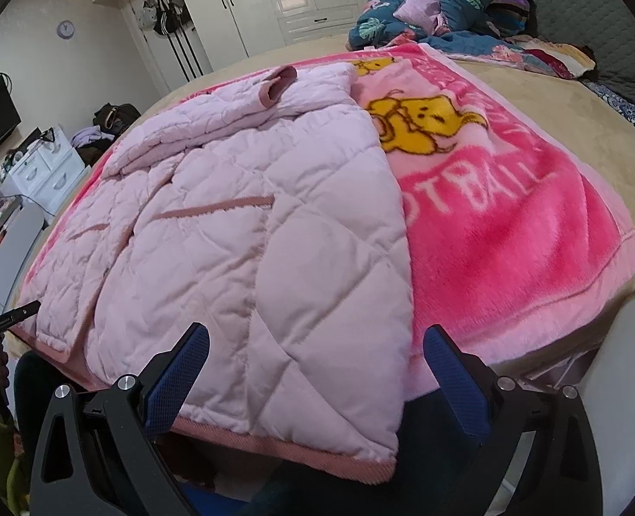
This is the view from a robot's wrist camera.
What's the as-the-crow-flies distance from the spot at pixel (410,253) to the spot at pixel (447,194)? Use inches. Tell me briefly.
Approximately 2.3 in.

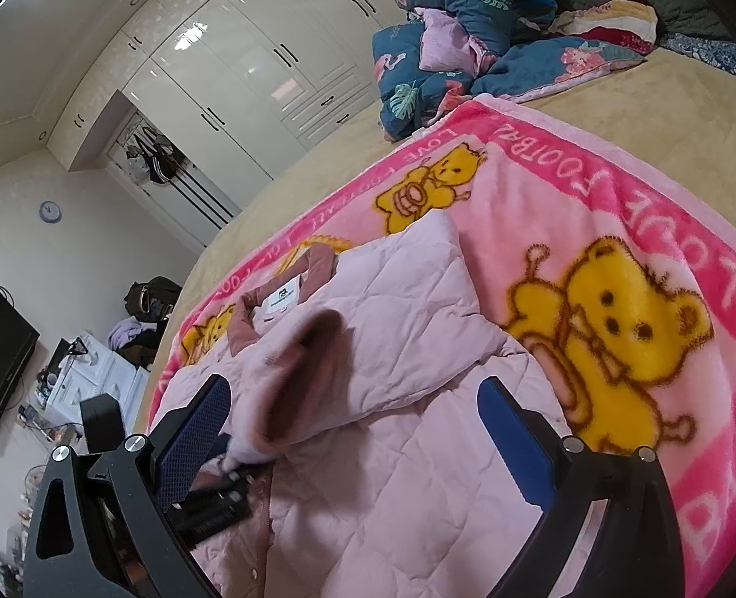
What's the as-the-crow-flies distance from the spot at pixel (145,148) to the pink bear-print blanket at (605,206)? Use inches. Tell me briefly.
Approximately 144.4 in.

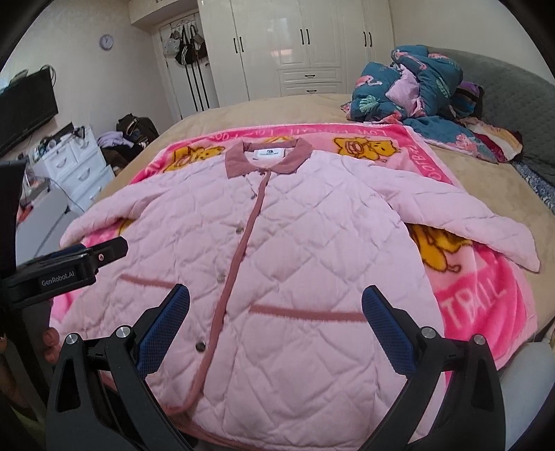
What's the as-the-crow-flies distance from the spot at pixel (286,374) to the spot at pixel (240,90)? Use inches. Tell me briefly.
Approximately 111.9 in.

